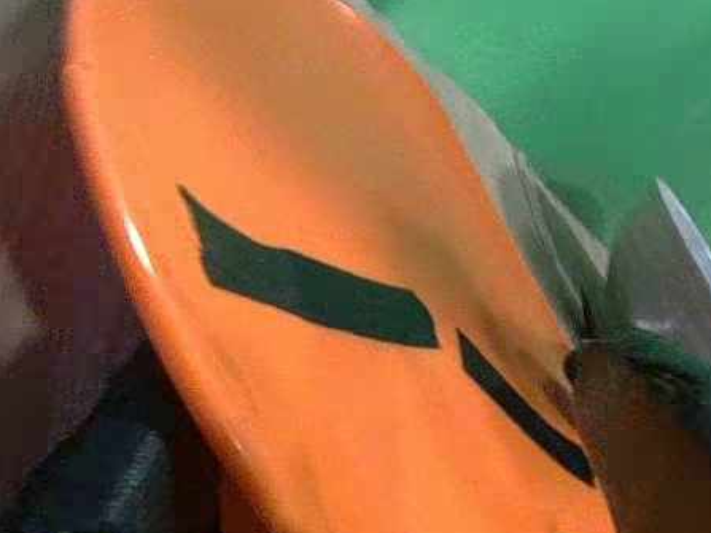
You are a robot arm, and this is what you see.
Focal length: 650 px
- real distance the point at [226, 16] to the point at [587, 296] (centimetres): 30.3
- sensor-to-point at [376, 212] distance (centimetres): 19.4
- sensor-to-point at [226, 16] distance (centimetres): 15.4
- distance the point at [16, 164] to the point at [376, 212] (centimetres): 10.2
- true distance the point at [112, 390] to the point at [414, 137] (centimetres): 20.4
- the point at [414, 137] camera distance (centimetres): 25.9
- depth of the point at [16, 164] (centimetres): 11.5
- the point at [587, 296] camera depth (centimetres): 39.3
